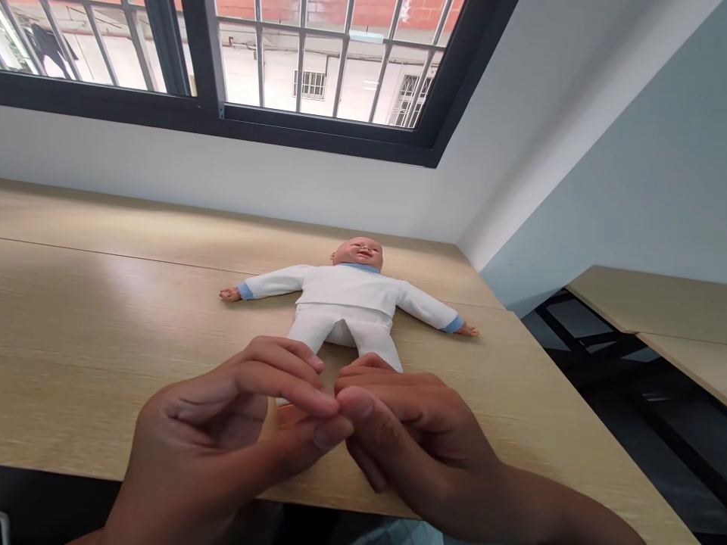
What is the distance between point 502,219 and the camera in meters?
0.720

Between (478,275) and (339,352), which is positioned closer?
(339,352)

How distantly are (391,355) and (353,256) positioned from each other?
0.821 ft

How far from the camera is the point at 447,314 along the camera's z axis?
479 millimetres

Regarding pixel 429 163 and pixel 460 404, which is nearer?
pixel 460 404

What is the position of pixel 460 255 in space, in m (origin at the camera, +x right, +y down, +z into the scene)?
(0.302, -0.074, 0.831)

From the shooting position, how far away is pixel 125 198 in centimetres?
73.0

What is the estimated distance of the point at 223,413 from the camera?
119 millimetres

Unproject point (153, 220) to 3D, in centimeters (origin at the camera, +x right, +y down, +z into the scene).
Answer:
(-60.7, -20.3, 64.6)

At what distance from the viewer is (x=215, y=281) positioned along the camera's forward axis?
47.5cm

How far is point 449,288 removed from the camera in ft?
2.100

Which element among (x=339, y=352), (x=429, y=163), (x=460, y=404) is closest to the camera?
(x=460, y=404)

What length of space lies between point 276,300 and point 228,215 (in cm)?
50.8

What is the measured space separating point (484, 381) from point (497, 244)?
47.2 centimetres

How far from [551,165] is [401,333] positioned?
0.583m

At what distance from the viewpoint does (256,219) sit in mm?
768

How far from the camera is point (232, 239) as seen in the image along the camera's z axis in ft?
2.080

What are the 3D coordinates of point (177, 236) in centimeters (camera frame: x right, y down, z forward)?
(-49.1, -12.8, 59.9)

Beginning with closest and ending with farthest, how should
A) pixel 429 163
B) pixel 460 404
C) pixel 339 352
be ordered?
pixel 460 404, pixel 339 352, pixel 429 163

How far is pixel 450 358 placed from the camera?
1.443 ft

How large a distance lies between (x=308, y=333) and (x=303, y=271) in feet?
0.608

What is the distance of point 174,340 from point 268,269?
26.6 centimetres
